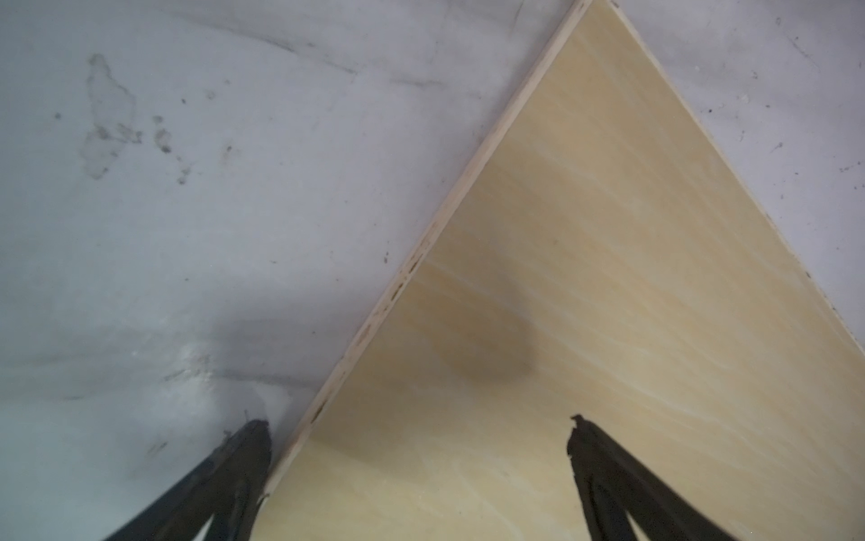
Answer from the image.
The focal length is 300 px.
Question: move needed by the fingertips to reach the pale plywood board @ (611, 291), gripper frame
In centimeters, please. A rough figure will do. Use a full sentence.
Answer: I can touch the pale plywood board @ (611, 291) with my fingertips by moving 8 centimetres right, 2 centimetres up and 4 centimetres forward.

